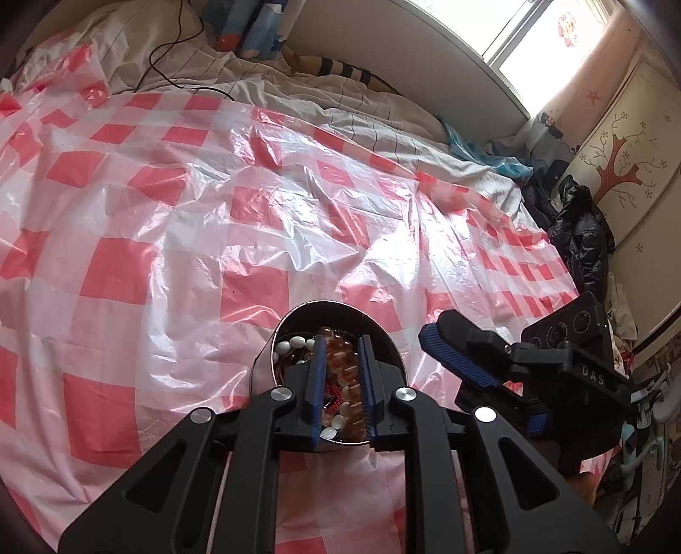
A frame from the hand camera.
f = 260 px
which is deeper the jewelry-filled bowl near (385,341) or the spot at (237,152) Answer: spot at (237,152)
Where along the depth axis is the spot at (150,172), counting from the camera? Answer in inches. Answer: 7.9
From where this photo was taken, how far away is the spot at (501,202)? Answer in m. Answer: 0.695
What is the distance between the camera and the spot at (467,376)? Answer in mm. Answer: 126
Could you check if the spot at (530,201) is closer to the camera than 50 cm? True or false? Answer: False
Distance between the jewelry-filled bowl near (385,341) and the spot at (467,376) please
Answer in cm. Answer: 7.3
